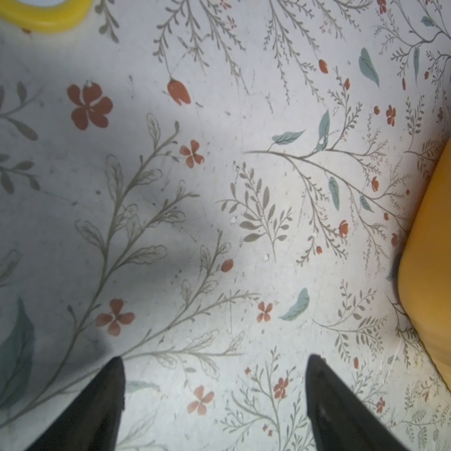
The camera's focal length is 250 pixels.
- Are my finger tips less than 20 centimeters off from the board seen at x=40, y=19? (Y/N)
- Y
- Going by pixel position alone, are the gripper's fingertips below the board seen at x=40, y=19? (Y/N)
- Y
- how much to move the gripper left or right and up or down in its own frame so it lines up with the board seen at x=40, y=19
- left 5.9 centimeters, up 10.8 centimeters
